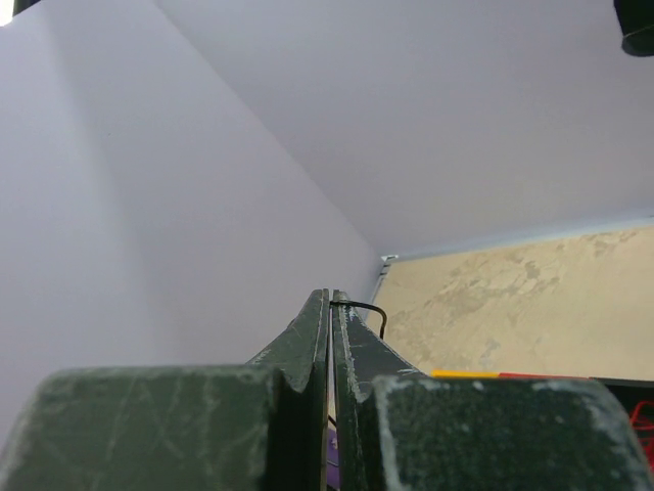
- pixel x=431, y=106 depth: 751 mm
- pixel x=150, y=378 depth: 33 mm
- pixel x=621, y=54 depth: 560 mm
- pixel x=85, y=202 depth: 703 mm
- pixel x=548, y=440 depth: 30 mm
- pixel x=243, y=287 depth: 886 mm
